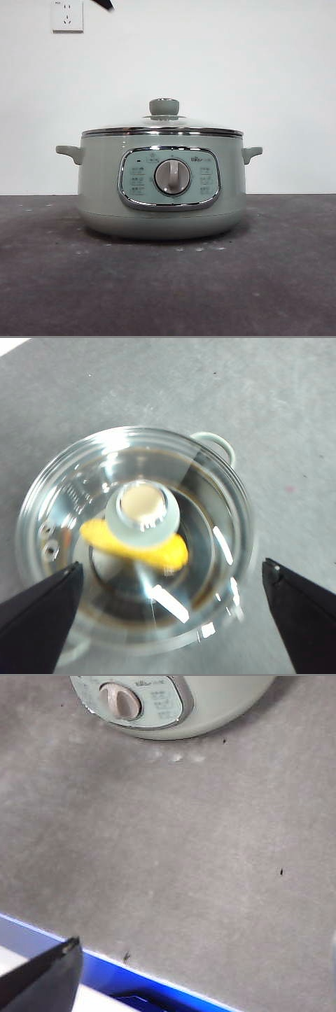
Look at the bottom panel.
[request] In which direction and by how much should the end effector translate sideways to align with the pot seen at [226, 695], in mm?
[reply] 12 right
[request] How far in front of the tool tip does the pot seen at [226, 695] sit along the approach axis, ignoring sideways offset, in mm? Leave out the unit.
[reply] 337
